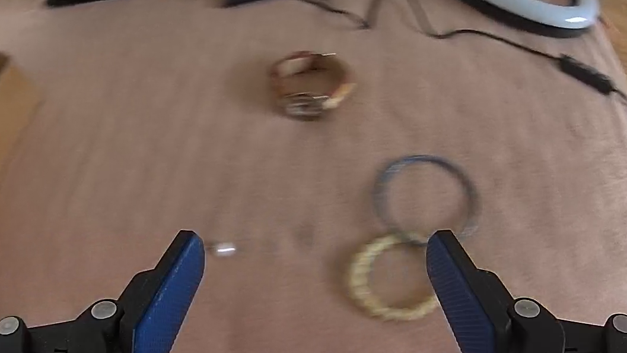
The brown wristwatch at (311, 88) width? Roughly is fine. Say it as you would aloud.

six centimetres

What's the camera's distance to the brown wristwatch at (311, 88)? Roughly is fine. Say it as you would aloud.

twenty-nine centimetres

